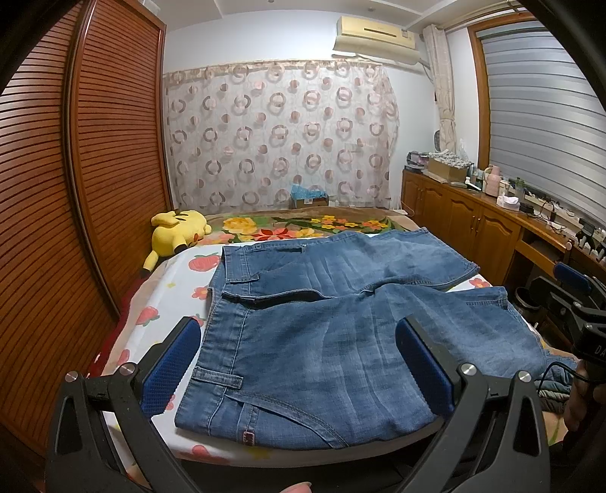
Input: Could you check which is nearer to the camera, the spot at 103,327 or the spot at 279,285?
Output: the spot at 279,285
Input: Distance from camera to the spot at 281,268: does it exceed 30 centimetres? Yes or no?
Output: yes
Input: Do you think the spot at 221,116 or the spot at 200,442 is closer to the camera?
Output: the spot at 200,442
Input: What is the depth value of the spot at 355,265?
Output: 43.0 centimetres
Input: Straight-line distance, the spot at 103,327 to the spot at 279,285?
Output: 73.0 centimetres
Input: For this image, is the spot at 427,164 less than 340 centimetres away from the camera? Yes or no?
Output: yes
